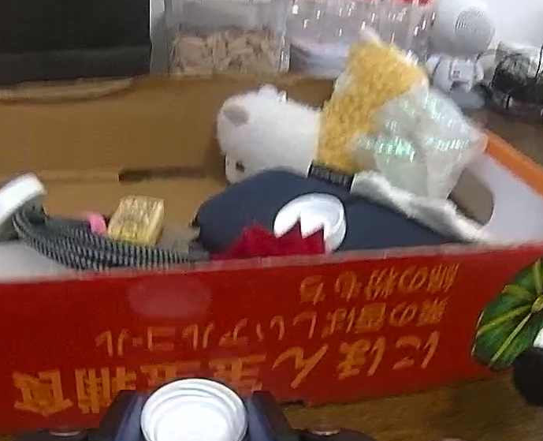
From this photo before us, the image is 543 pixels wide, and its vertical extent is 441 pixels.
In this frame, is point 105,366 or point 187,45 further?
point 187,45

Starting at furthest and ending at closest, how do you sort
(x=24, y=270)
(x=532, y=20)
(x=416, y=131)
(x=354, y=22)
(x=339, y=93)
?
(x=532, y=20)
(x=354, y=22)
(x=339, y=93)
(x=416, y=131)
(x=24, y=270)

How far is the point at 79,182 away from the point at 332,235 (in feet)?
0.69

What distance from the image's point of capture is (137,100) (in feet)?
1.21

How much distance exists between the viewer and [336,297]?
18.9 centimetres

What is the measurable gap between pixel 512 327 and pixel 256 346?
111 mm

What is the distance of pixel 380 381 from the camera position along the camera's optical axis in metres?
0.22

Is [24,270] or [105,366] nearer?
[105,366]

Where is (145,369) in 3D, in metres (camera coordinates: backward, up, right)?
(-0.184, -0.048, -0.041)

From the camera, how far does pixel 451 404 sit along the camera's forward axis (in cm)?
22.7

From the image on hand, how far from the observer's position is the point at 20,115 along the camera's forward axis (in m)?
0.35

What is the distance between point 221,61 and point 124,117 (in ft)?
0.53

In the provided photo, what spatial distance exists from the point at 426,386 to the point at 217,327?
0.10 metres

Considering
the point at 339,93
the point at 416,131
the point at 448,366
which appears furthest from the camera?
the point at 339,93

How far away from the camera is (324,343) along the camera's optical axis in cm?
20.0

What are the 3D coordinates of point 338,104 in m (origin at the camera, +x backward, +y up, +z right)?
(-0.351, 0.070, 0.041)

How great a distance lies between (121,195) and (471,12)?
47.7 cm

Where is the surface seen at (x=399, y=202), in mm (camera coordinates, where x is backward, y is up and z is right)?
(-265, 9, 59)

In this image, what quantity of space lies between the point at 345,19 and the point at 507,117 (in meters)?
0.22

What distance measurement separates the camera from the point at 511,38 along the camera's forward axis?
2.394 feet

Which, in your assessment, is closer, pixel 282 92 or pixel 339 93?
pixel 339 93

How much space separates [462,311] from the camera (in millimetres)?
211

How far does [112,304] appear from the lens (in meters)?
0.17
